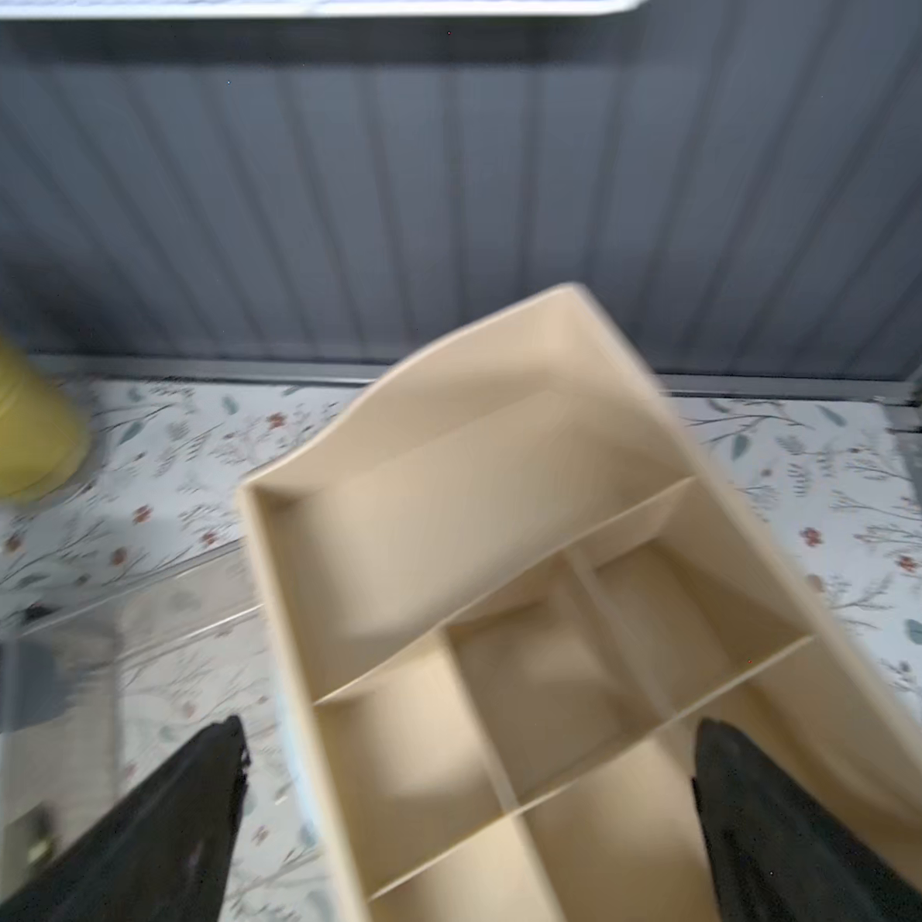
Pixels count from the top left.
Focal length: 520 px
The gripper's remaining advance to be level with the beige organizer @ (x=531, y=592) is 94 mm.
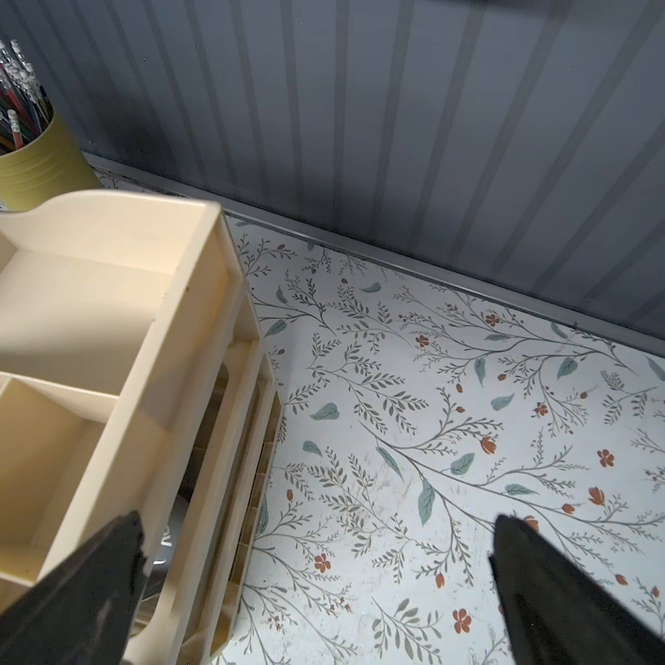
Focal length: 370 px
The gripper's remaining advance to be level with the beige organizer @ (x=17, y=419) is 75 mm.
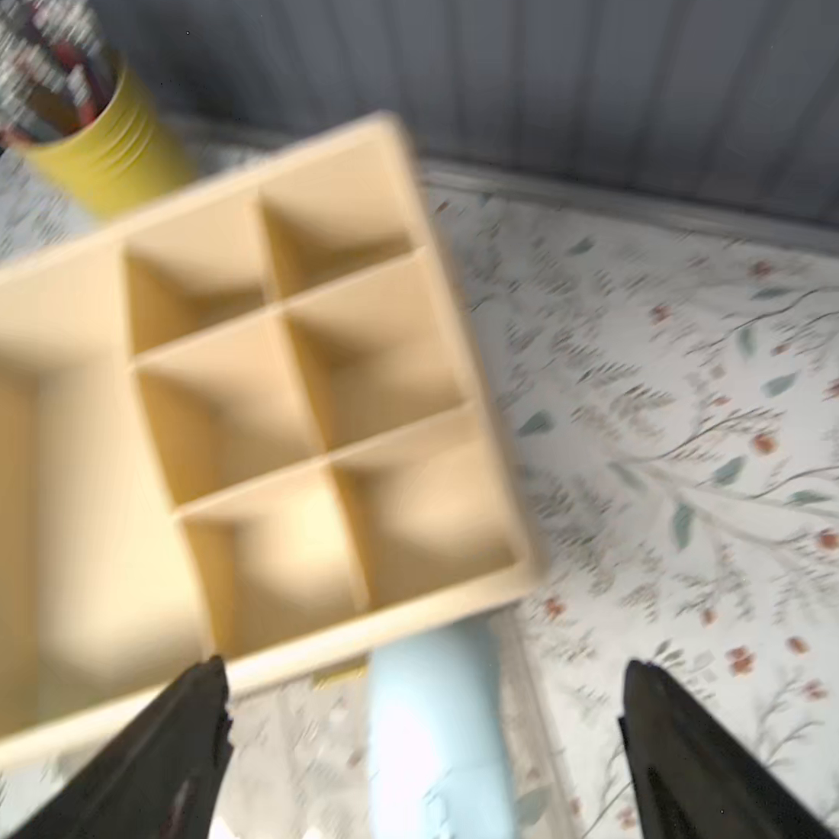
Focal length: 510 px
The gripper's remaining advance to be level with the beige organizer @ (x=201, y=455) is 110 mm.
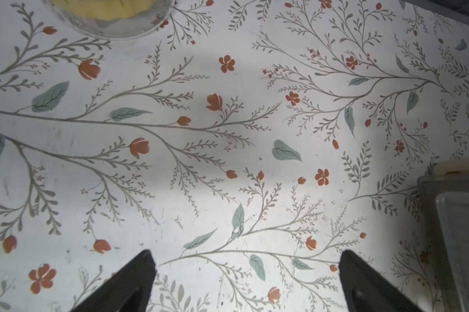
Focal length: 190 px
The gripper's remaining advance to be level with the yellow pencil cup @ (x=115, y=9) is 101 mm.
